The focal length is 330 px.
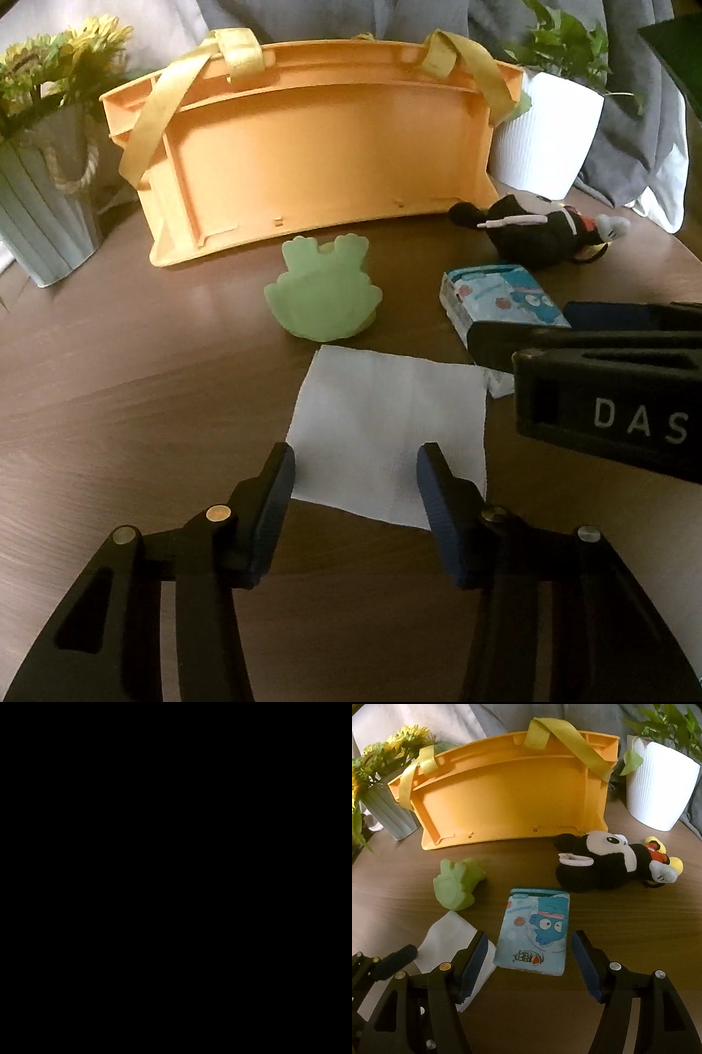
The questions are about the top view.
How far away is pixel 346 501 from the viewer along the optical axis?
0.114 metres

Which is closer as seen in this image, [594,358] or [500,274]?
[594,358]

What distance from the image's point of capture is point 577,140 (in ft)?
0.809

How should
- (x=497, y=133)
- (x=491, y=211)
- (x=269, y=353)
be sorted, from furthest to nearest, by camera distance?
(x=497, y=133) > (x=491, y=211) > (x=269, y=353)

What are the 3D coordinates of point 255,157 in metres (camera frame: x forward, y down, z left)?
(0.183, -0.126, 0.062)

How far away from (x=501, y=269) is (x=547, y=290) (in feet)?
0.206

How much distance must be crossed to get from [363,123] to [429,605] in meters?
0.260

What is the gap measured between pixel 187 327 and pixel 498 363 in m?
0.166

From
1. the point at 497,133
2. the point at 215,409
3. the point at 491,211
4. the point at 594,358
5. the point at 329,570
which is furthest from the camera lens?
the point at 497,133

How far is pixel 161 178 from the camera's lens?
0.546 ft

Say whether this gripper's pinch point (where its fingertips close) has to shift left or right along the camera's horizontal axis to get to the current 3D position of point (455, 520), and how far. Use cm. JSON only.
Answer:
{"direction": "right", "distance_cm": 2.4}

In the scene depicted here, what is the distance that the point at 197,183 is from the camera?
0.182 m

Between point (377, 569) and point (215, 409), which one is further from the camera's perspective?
point (215, 409)

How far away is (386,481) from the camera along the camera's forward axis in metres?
0.117

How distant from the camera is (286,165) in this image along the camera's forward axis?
194 millimetres

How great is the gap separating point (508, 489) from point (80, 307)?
1.029 ft

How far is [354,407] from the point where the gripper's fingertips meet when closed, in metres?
0.019

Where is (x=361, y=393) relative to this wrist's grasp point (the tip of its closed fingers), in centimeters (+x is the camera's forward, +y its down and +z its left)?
(1.3, -2.3, -0.3)

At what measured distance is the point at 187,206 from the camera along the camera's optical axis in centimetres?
18.5

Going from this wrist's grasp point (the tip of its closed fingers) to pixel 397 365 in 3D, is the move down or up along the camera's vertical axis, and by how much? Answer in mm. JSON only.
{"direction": "up", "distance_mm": 34}

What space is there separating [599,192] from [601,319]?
40.0 centimetres

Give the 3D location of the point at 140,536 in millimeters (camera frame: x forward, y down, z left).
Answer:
(63, 47, 55)

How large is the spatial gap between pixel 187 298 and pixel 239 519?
0.165m

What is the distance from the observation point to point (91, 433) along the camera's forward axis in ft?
0.438

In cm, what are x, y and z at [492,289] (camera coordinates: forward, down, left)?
(15.4, -3.2, -7.1)

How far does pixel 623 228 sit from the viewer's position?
155 mm

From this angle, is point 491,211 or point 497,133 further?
point 497,133
